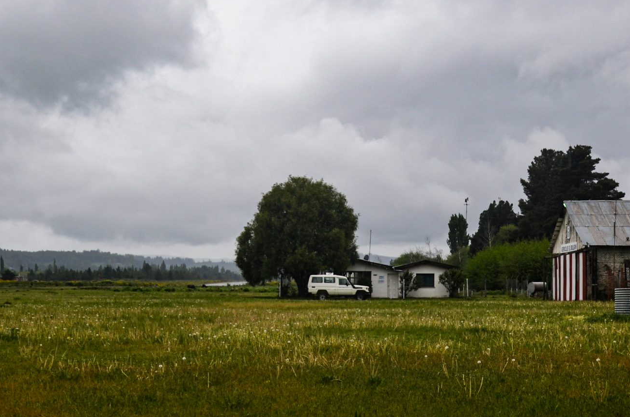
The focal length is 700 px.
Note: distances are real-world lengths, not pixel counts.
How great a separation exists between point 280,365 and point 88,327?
31.4ft

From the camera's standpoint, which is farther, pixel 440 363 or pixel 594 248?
pixel 594 248

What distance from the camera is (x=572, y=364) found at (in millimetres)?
11480

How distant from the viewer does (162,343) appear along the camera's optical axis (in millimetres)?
14669

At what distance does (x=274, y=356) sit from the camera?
40.7ft

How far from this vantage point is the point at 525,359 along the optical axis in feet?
39.9

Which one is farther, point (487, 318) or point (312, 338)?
point (487, 318)

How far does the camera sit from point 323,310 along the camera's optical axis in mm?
32977

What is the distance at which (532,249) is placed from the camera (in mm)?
77363

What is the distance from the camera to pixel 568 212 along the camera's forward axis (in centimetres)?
5763

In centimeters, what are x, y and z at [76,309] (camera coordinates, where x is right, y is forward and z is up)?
(-1045, 3005, -447)

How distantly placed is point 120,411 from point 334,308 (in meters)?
28.9

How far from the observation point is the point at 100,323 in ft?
67.5

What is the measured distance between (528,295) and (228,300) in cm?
3560

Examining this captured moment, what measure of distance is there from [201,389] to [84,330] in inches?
384

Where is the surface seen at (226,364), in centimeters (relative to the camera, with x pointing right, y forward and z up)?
(-147, 1134, -259)

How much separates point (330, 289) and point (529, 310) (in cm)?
3174

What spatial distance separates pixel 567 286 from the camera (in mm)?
58191

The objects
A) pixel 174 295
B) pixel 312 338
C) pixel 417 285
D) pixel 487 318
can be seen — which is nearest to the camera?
pixel 312 338

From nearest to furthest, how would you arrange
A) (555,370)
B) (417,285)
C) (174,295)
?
(555,370) → (174,295) → (417,285)

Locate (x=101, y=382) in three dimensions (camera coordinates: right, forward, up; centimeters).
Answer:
(-305, 976, -249)

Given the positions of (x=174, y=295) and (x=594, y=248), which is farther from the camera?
(x=174, y=295)

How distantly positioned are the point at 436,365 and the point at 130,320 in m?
13.4
